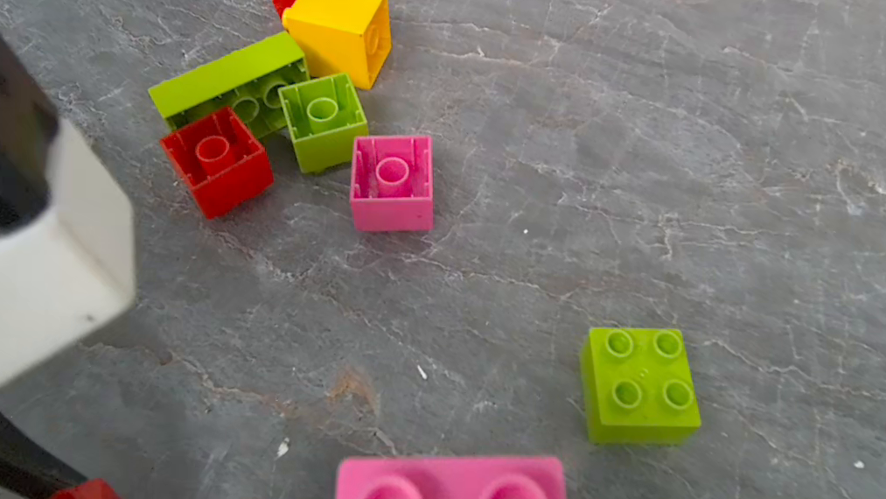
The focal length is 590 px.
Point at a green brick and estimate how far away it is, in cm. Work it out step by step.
Location: (636, 372)
Opposite edges: (583, 386), (692, 386)
Size in pixels = 692 - 583 = 109 px
Real size ~ 3.4 cm
Depth = focal length * real size / size in pixels = 590 * 3.4 / 109 = 18.4 cm
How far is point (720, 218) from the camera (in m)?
0.250
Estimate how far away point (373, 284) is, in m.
0.232
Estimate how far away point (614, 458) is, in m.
0.198
